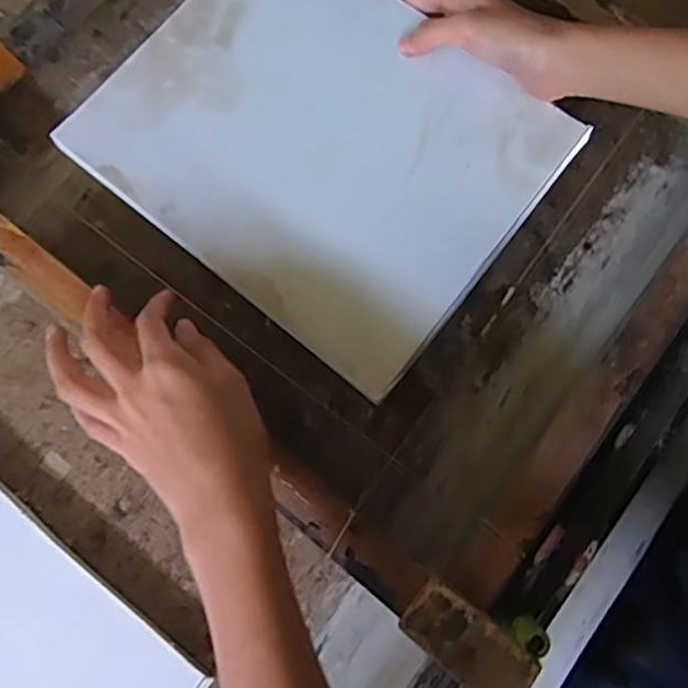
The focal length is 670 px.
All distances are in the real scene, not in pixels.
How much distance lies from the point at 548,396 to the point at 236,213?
231 millimetres

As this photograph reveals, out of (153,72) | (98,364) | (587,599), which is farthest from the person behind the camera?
(153,72)

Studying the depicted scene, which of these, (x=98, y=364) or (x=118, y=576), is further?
(x=118, y=576)

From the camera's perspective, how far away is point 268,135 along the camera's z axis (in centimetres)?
43.8

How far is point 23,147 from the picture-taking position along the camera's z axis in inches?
19.84

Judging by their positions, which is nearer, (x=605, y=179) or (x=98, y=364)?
(x=98, y=364)

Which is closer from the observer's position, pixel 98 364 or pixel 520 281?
pixel 98 364

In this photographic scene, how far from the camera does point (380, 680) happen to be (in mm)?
406

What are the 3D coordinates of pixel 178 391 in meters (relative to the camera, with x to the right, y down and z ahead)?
(-0.081, 0.023, 0.343)

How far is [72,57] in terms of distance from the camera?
51.9 centimetres

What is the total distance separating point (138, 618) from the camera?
0.409 meters

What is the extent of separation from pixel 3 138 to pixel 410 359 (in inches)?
13.58

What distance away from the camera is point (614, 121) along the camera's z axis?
1.513 feet

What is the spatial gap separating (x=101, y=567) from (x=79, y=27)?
391 mm

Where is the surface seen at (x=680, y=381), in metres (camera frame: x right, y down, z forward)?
(0.204, 0.023, 0.393)

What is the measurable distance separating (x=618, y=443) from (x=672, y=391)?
1.84 inches

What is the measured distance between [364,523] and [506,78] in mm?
291

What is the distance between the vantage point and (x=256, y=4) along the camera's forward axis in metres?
0.451

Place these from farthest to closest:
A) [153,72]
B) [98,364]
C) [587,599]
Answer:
[153,72] > [587,599] > [98,364]

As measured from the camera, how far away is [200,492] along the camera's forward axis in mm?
325

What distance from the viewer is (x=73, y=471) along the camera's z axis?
446 mm

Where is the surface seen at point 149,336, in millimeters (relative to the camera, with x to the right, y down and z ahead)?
(-102, -5, 367)

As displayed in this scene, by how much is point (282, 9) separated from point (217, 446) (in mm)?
303
